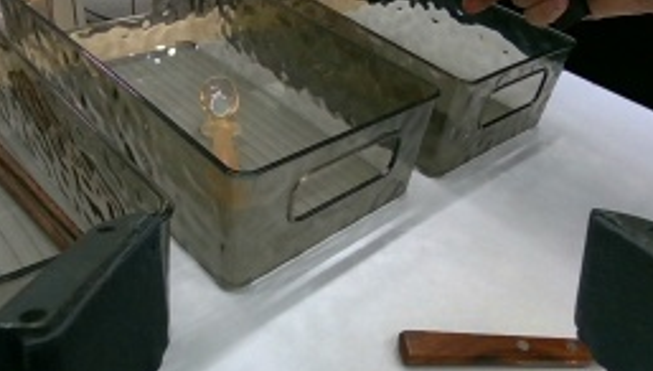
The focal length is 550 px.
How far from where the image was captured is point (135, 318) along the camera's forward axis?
0.278 feet

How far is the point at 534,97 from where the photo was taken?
43.2cm

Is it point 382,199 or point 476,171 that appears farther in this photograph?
point 476,171

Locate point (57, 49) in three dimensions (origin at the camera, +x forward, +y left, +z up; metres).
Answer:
(0.321, 0.156, 0.079)

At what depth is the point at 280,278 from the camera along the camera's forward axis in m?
0.293

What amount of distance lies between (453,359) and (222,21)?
331 millimetres

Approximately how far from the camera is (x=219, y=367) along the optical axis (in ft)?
0.806

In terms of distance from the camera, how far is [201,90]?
42.8cm

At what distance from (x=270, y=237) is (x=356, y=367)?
0.075 m

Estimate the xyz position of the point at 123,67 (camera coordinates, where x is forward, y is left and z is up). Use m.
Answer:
(0.441, 0.161, 0.094)

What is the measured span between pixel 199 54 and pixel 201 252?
0.819ft

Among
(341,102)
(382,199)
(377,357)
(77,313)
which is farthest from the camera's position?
(341,102)

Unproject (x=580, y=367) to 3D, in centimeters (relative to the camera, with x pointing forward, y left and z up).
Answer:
(27.4, -12.8, -9.2)

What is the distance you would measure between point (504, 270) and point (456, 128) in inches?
3.91

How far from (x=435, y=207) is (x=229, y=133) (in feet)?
0.480

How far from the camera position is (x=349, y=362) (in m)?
0.257

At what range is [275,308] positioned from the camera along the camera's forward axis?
27.6cm

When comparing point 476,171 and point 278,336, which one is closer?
point 278,336

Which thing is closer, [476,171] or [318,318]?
[318,318]

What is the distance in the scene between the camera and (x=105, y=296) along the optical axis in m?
0.075

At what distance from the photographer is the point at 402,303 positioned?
292mm

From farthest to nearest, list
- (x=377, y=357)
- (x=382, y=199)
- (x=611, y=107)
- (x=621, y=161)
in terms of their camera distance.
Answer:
(x=611, y=107), (x=621, y=161), (x=382, y=199), (x=377, y=357)

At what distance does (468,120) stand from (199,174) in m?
0.196
